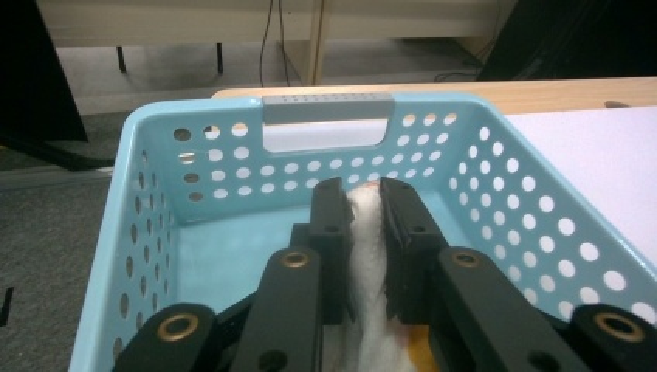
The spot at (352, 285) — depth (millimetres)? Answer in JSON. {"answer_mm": 84}
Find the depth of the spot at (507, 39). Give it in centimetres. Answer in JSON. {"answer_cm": 140.0}
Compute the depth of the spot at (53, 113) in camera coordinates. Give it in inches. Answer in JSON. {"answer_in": 36.4}
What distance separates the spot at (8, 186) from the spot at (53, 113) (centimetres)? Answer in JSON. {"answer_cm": 27.1}
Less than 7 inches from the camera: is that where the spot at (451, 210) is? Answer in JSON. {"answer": false}
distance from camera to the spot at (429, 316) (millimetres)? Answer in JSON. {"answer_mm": 71}
